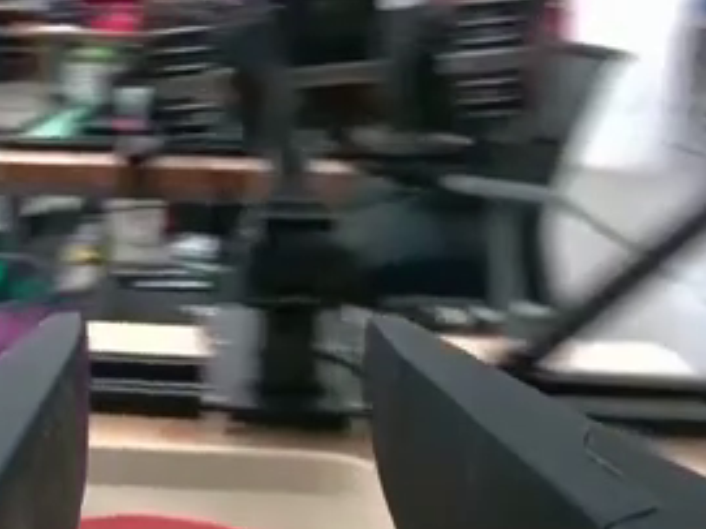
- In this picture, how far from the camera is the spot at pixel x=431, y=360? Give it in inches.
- 3.7 in
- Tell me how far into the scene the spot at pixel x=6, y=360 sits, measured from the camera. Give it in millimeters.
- 85 mm
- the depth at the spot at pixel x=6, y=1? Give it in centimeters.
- 464.2 cm
